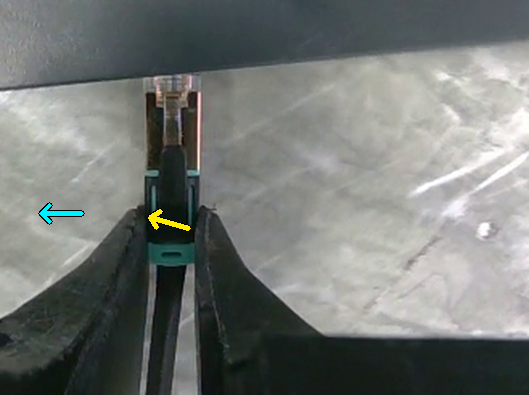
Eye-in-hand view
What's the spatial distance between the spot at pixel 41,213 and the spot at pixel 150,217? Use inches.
1.1

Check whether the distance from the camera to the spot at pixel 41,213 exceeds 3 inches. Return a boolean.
True

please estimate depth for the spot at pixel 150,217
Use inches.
5.5

